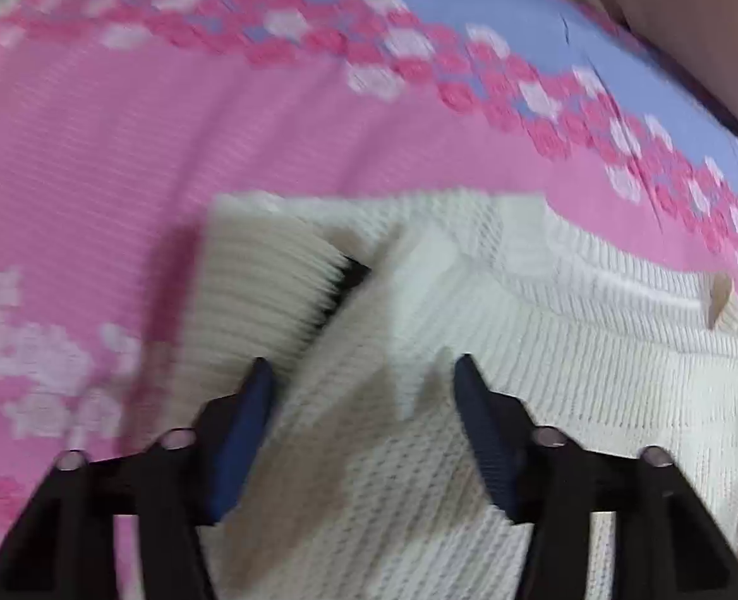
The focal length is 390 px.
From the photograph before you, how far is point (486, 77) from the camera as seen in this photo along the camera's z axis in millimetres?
240

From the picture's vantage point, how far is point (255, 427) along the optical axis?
0.310ft

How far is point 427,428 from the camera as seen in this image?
0.127m

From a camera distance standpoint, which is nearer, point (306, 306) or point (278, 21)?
point (306, 306)

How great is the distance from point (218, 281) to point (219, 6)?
242 mm

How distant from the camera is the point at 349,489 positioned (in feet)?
0.380

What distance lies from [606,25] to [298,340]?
54.8 centimetres

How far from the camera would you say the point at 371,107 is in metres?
0.211

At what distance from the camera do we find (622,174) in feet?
0.788

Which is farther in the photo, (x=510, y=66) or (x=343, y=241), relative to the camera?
(x=510, y=66)

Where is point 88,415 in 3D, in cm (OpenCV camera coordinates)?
(-12.4, 5.5, 13.6)

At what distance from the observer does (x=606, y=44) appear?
0.304m

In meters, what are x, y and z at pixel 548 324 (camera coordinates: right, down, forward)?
(0.080, 0.012, 0.160)

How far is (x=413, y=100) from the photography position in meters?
0.218

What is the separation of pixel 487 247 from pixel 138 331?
6.49 inches

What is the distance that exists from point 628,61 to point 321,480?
19.08 inches

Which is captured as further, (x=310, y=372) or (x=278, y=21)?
(x=278, y=21)

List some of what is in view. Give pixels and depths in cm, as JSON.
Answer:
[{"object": "small cream knitted sweater", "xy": [427, 388], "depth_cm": 13.2}, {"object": "pink flowered bedsheet", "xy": [79, 154], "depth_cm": 16.8}]
